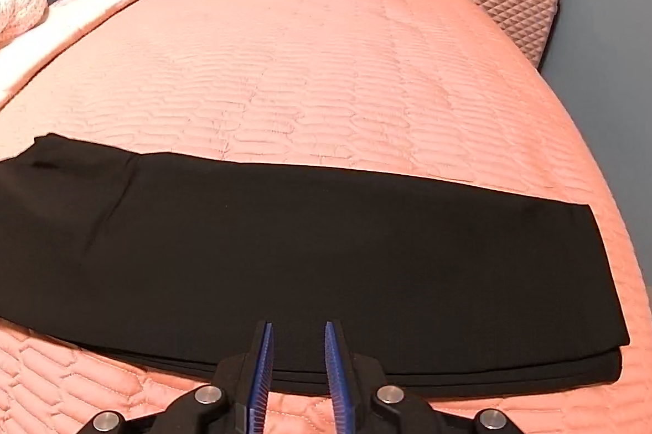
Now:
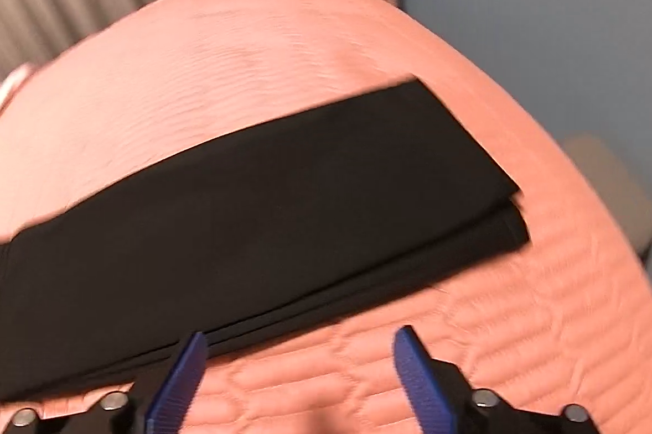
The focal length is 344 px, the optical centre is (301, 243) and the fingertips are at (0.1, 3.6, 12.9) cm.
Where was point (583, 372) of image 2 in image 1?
out of view
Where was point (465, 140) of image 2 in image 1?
[608, 282]
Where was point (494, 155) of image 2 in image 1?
[622, 305]
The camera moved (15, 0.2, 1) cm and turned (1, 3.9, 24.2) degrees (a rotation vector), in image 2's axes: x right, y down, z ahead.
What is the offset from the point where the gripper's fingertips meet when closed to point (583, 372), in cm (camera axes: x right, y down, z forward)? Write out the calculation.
In image 1: out of view, so can't triangulate
Depth: about 15.3 cm
Right of the camera: about 18.1 cm
Down from the camera: about 8.3 cm
Offset = (right, down, depth) - fingertips = (18.1, 8.3, 15.3) - (0.1, 3.6, 12.9) = (18.0, 4.7, 2.4) cm
Would closing now pinch that exact spot? no
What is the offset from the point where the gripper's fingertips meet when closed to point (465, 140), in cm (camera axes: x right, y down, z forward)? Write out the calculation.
In image 1: (608, 282)
Lens distortion: too large to triangulate
Depth: about 26.7 cm
Right of the camera: about 14.4 cm
Down from the camera: about -9.0 cm
Offset = (right, down, depth) - fingertips = (14.4, -9.0, 26.7) - (0.1, 3.6, 12.9) = (14.3, -12.6, 13.8) cm
Would closing now pinch that exact spot? no
